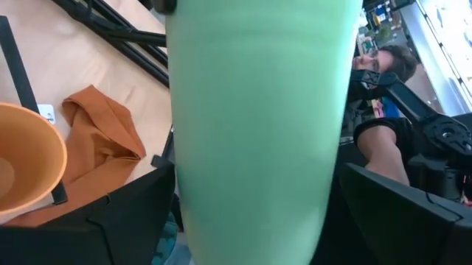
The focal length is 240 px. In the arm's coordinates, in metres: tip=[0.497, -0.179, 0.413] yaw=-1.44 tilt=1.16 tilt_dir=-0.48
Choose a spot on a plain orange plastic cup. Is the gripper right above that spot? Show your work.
Plain orange plastic cup: at (33, 152)
Spot straight below the gripper: (259, 176)
Offset right in the image ~ -0.051 m
Offset up in the image ~ 0.048 m
Image right, in the arm's axes = (cos(yaw), sin(yaw)) = (cos(-1.44), sin(-1.44)) = (0.130, -0.991)
Image up, in the arm's axes = (-sin(yaw), cos(yaw)) = (0.991, 0.130)
Move = offset right * image right + offset up * image up = -0.051 * (0.130, -0.991) + 0.048 * (0.991, 0.130) = (0.041, 0.057) m
New position = tip + move = (0.497, -0.179) + (0.041, 0.057) = (0.538, -0.122) m
Length of the move = sqrt(0.041**2 + 0.057**2) = 0.070 m
Lined up (within 0.02 m)? 0.070 >= 0.02, so no
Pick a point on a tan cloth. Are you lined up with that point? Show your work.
Tan cloth: at (105, 148)
Spot straight below the gripper: (259, 176)
Offset right in the image ~ 0.073 m (measured parallel to the ground, though from here the point appears left of the landing spot)
Offset up in the image ~ 0.151 m
Image right, in the arm's axes = (cos(yaw), sin(yaw)) = (cos(-1.44), sin(-1.44)) = (0.130, -0.991)
Image up, in the arm's axes = (-sin(yaw), cos(yaw)) = (0.991, 0.130)
Move = offset right * image right + offset up * image up = 0.073 * (0.130, -0.991) + 0.151 * (0.991, 0.130) = (0.159, -0.053) m
New position = tip + move = (0.497, -0.179) + (0.159, -0.053) = (0.656, -0.232) m
Length of the move = sqrt(0.159**2 + (-0.053)**2) = 0.168 m
Lined up (within 0.02 m)? 0.168 >= 0.02, so no
